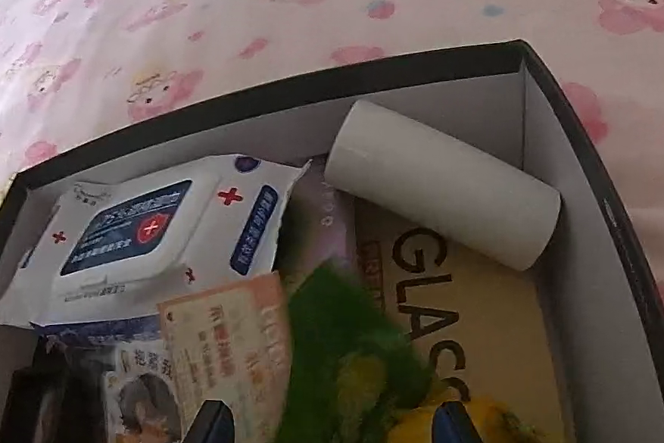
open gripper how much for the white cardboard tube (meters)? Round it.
The physical width of the white cardboard tube comes out to 0.04 m.
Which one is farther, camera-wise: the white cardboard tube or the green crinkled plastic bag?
For the white cardboard tube versus the green crinkled plastic bag, the deeper object is the white cardboard tube.
